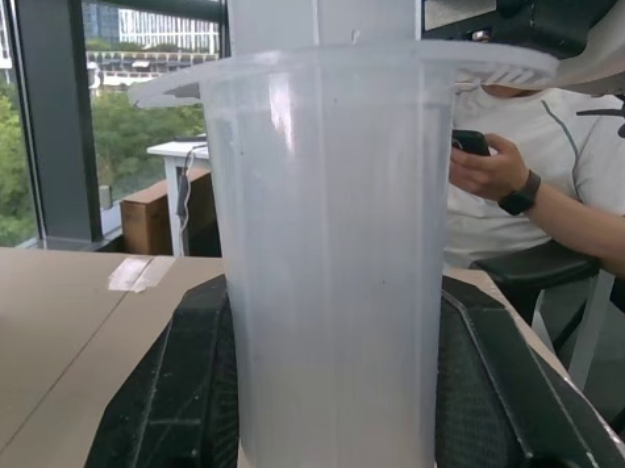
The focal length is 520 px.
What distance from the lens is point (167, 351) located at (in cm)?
7.0

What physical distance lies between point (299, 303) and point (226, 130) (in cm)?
2.7

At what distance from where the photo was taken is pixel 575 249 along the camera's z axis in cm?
93.3

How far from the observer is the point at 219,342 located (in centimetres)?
7.4

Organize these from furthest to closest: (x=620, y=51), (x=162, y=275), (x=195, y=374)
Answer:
(x=162, y=275), (x=620, y=51), (x=195, y=374)

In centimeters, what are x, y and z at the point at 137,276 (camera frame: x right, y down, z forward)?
(-17.2, 4.2, 49.9)

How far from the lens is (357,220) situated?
0.070m

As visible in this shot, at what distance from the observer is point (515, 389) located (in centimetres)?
6.2

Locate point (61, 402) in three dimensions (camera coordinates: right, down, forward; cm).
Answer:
(-16.1, 10.9, 31.8)

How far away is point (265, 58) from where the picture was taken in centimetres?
6.8

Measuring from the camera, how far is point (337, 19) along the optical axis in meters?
0.074

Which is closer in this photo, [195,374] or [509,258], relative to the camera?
[195,374]

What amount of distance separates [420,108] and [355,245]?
20mm

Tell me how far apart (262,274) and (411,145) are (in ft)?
0.089

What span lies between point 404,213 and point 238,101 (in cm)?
2.7

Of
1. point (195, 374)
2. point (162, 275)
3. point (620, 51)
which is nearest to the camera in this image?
point (195, 374)

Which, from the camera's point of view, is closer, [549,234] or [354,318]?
[354,318]

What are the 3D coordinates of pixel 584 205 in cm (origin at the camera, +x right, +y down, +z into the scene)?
(45.5, -4.7, 89.9)

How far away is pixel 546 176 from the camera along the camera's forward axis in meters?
0.929

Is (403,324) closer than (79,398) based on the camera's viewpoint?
Yes

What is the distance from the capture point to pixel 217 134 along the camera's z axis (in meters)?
0.076

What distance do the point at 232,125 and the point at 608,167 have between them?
981mm
